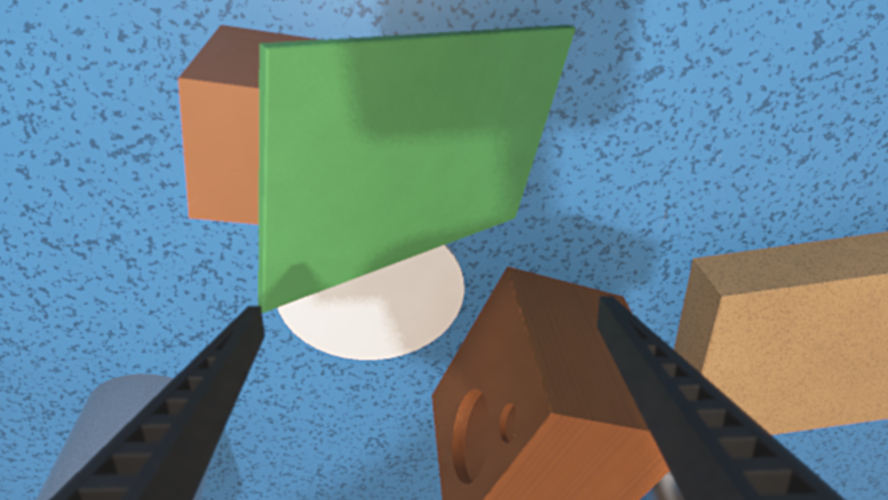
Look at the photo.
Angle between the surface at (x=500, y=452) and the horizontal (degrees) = 90
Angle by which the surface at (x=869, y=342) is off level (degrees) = 0
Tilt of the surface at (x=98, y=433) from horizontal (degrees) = 90
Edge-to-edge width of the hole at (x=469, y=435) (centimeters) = 4
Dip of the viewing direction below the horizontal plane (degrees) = 51
